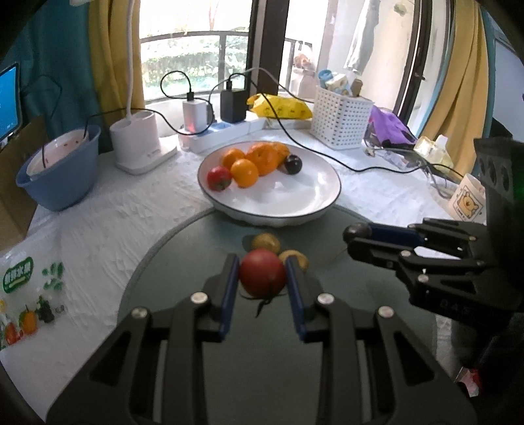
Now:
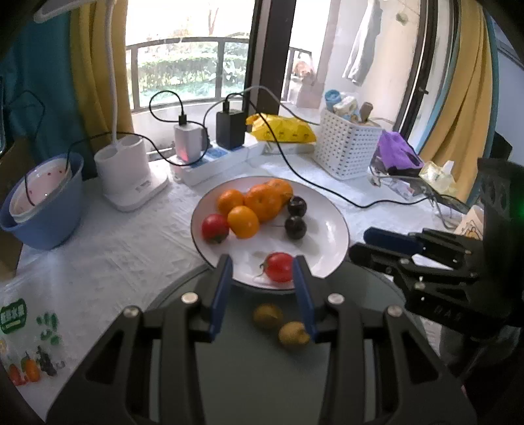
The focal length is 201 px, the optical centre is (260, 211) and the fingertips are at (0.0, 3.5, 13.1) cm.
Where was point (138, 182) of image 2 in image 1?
[149, 150]
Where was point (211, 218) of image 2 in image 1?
[216, 168]
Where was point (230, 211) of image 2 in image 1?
[233, 164]
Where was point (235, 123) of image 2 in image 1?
[237, 99]
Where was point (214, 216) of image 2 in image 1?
[218, 167]
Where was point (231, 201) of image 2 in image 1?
[233, 157]
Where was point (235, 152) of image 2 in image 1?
[238, 125]
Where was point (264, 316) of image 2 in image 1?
[262, 242]
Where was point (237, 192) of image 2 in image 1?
[239, 150]
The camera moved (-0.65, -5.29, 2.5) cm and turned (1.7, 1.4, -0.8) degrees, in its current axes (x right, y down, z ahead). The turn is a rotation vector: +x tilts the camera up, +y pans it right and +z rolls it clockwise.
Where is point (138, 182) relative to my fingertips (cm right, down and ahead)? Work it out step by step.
Match in image 1: (149, 150)
Lens distortion: too large to triangulate
Depth by eye ≈ 27.1 cm
Right of the camera ≈ -19.1 cm
Down from the camera ≈ -4.6 cm
Offset = (right, down, depth) - fingertips = (-19.1, -4.6, 27.1) - (0.0, 3.5, 13.1) = (-19.1, -8.1, 14.0) cm
Between the fingers? no
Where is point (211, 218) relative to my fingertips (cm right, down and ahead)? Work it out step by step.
Match in image 1: (216, 168)
Lens distortion: small
Without the rotation = (216, 168) rotated by (-1.7, -1.4, 0.8) degrees = (212, 173)
Shift in y = 173 - 218 = -45 px
Pixels from centre = 173 - 211 = -38 px
Depth = (focal length · move down - pixels from centre · move ahead) / shift = (201 · (-5.29) - (-38) · 2.5) / (-45) = (-1063.29 - (-95)) / (-45) = -968.29 / (-45) = 21.5 cm
Right of the camera = (x - centre x) · depth / focal length = (211 - 260) · 21.5 / 201 = -5.2 cm
Down from the camera = (y - centre y) · depth / focal length = (218 - 211) · 21.5 / 201 = 0.7 cm
Offset = (right, down, depth) - fingertips = (-5.2, 0.7, 21.5) - (0.0, 3.5, 13.1) = (-5.2, -2.8, 8.4) cm
Between the fingers? no
